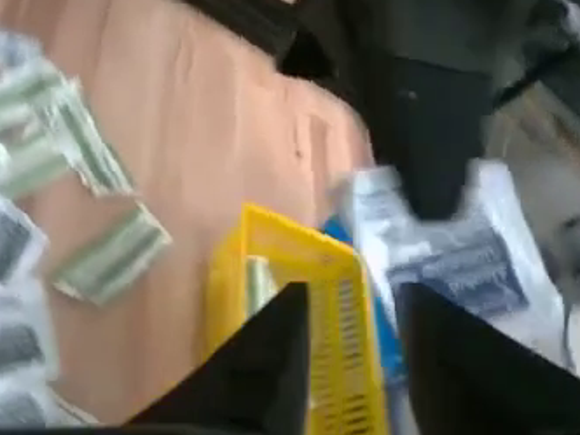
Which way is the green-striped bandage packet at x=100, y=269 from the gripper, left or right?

Left

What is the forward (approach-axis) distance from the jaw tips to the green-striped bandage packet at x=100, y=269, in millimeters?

197 mm

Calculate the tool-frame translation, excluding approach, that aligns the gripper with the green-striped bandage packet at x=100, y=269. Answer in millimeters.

Left: 131 mm, down: 94 mm

